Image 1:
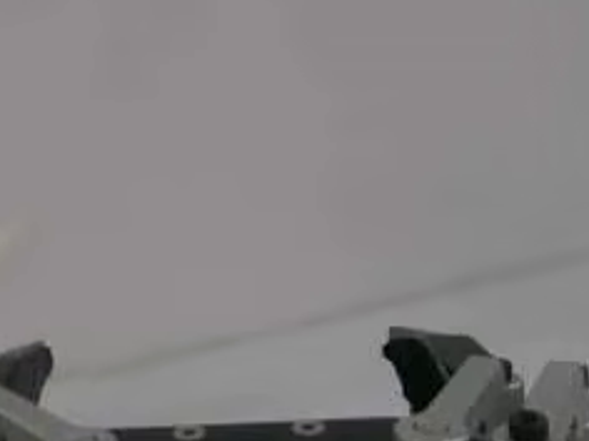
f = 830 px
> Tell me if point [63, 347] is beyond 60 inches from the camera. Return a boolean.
False
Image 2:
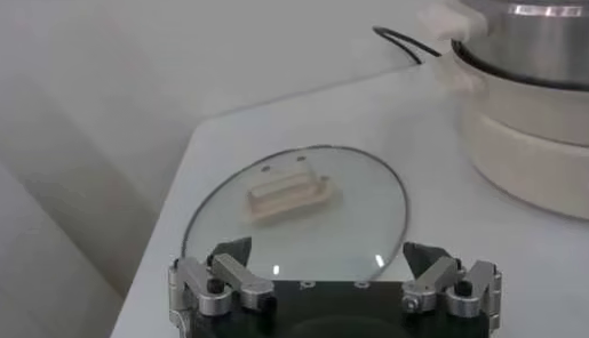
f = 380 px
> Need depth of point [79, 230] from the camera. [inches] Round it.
Around 37 inches
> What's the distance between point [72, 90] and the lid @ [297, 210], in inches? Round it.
Around 21 inches
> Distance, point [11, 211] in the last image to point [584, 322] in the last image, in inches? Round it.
Around 32 inches
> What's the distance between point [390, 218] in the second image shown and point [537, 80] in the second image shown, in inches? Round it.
Around 8 inches
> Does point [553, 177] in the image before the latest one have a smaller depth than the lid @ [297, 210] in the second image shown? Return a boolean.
False
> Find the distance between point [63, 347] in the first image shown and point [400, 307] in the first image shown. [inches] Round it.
Around 11 inches
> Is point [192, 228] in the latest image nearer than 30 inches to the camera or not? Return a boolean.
True
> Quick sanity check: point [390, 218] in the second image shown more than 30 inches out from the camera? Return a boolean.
False
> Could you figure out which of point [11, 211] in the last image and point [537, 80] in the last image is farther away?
Point [11, 211] in the last image
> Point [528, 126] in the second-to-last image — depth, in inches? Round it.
Around 26 inches
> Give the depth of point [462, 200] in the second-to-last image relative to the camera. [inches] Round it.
Around 26 inches
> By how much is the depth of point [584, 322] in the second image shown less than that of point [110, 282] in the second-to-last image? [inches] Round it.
15 inches
